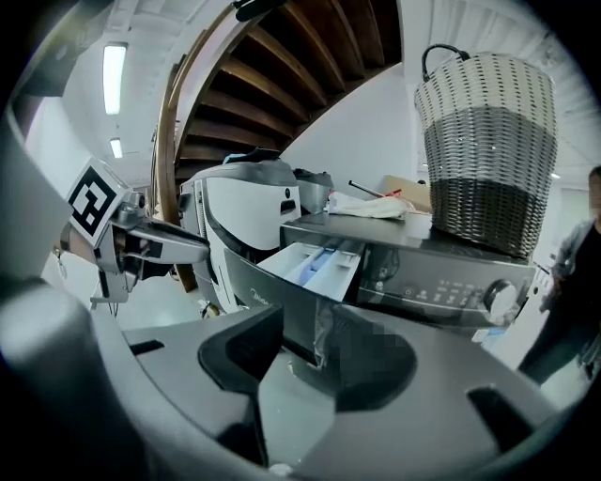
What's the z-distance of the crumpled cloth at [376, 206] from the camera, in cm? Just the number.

44.1

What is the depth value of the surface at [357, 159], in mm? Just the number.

1450

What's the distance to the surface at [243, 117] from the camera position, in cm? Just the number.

100.0

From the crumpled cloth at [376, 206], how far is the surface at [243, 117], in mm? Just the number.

1374

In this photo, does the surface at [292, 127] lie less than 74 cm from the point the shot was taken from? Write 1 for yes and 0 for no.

0

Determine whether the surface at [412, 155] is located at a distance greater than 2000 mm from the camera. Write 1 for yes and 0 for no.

0

